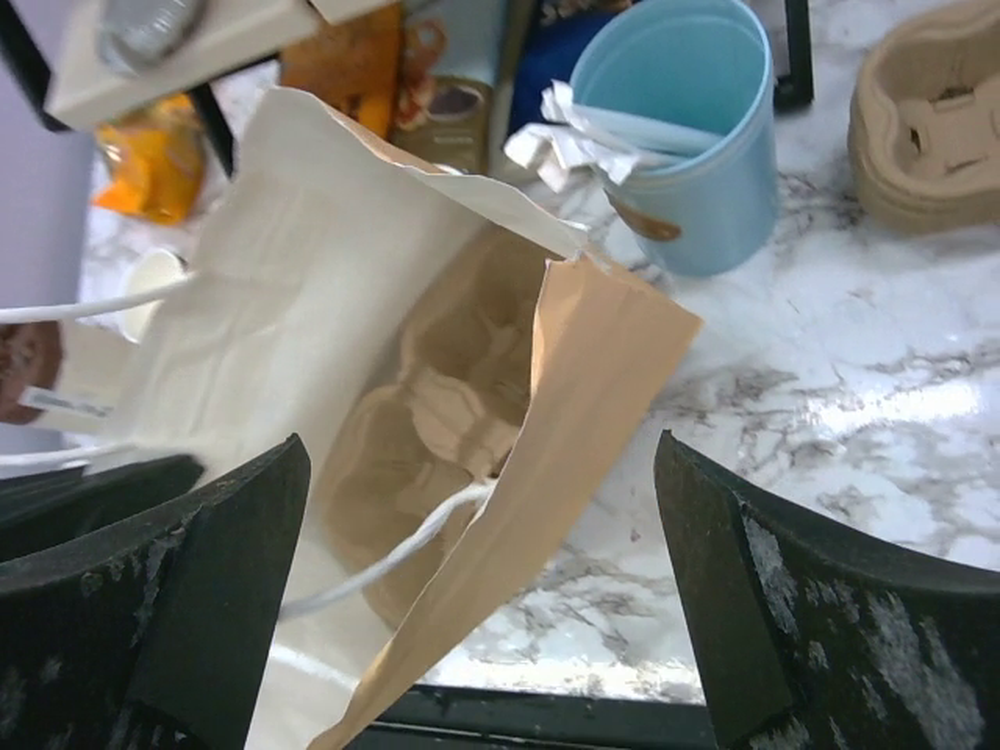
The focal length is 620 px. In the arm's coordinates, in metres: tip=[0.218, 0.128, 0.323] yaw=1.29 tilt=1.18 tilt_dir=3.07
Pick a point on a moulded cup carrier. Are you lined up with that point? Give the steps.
Moulded cup carrier: pixel (438, 422)
Spot straight below the gripper: (698, 508)
Error right in the image ≈ -0.083 m
Error up in the image ≈ 0.035 m
Image right, in the arm's axes = (cos(yaw), sin(yaw)) = (cos(1.29), sin(1.29)) = (0.277, 0.961)
Image up, in the arm's axes = (-sin(yaw), cos(yaw)) = (-0.961, 0.277)
Move = error right × image right + error up × image up = -0.083 × (0.277, 0.961) + 0.035 × (-0.961, 0.277) = (-0.057, -0.070) m
Goal = tip + move = (0.218, 0.128) + (-0.057, -0.070) = (0.161, 0.058) m
Distance to move = √((-0.057)² + (-0.070)²) = 0.090 m
Lined up (within 0.02 m)? 0.090 ≥ 0.02, so no
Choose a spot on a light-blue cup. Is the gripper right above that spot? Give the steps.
Light-blue cup: pixel (692, 119)
Spot straight below the gripper: (698, 508)
Error right in the image ≈ 0.033 m
Error up in the image ≈ 0.239 m
Image right, in the arm's axes = (cos(yaw), sin(yaw)) = (cos(1.29), sin(1.29)) = (0.277, 0.961)
Image up, in the arm's axes = (-sin(yaw), cos(yaw)) = (-0.961, 0.277)
Move = error right × image right + error up × image up = 0.033 × (0.277, 0.961) + 0.239 × (-0.961, 0.277) = (-0.221, 0.098) m
Goal = tip + move = (0.218, 0.128) + (-0.221, 0.098) = (-0.003, 0.226) m
Distance to move = √((-0.221)² + 0.098²) = 0.242 m
Lined up (within 0.02 m)? 0.242 ≥ 0.02, so no
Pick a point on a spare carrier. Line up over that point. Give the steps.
Spare carrier: pixel (938, 108)
Spot straight below the gripper: (698, 508)
Error right in the image ≈ 0.166 m
Error up in the image ≈ 0.220 m
Image right, in the arm's axes = (cos(yaw), sin(yaw)) = (cos(1.29), sin(1.29)) = (0.277, 0.961)
Image up, in the arm's axes = (-sin(yaw), cos(yaw)) = (-0.961, 0.277)
Move = error right × image right + error up × image up = 0.166 × (0.277, 0.961) + 0.220 × (-0.961, 0.277) = (-0.165, 0.220) m
Goal = tip + move = (0.218, 0.128) + (-0.165, 0.220) = (0.053, 0.348) m
Distance to move = √((-0.165)² + 0.220²) = 0.275 m
Already lined up (within 0.02 m)? 0.275 ≥ 0.02, so no
